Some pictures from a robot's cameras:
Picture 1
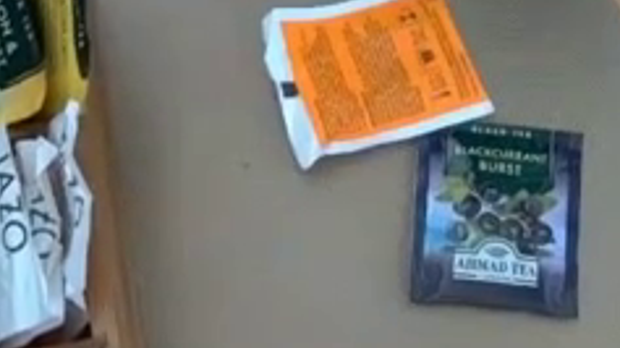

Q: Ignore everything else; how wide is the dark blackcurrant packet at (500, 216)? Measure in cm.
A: 6.3cm
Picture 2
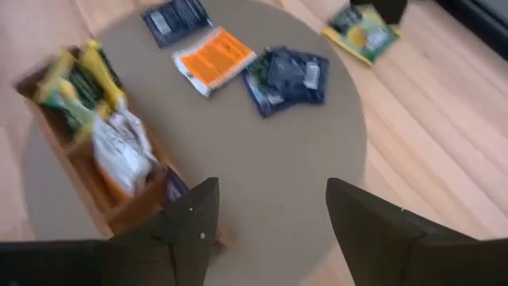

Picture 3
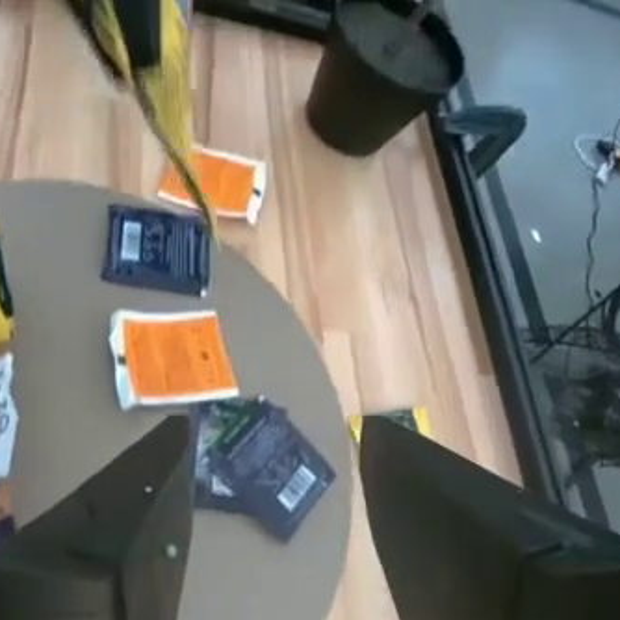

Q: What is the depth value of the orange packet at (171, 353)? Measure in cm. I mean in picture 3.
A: 39.9cm
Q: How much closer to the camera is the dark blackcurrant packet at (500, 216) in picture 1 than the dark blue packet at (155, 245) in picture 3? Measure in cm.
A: 10.5cm
